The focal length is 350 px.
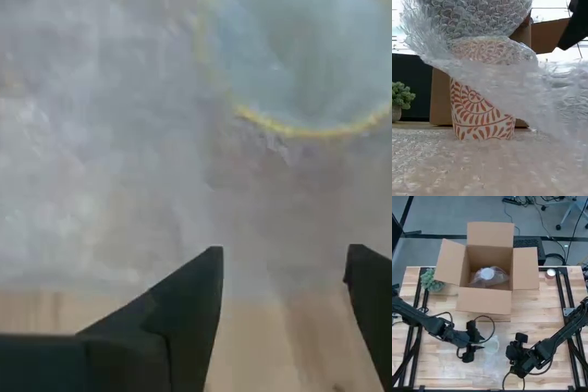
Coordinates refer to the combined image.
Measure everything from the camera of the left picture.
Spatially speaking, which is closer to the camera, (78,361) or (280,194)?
(78,361)

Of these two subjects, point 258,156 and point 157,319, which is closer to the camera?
point 157,319

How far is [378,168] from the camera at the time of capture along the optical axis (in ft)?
0.78

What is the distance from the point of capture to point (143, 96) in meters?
0.27

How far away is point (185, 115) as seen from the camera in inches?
10.22

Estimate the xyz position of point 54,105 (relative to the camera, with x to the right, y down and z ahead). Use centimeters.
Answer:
(-9.9, -6.5, 26.8)

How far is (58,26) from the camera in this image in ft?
0.95

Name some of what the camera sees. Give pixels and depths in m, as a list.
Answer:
- wrap (226, 186): 0.240 m

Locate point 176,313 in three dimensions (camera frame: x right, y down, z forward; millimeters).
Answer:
(-3, 21, 65)

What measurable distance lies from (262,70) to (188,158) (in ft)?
0.30

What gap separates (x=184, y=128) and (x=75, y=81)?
88mm

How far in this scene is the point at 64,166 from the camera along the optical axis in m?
0.25

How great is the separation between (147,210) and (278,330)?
11.2 cm

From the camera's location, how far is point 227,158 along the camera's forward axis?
9.73 inches

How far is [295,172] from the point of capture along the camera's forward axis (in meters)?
0.24

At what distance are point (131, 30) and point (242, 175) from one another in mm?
148

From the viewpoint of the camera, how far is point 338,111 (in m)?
0.25
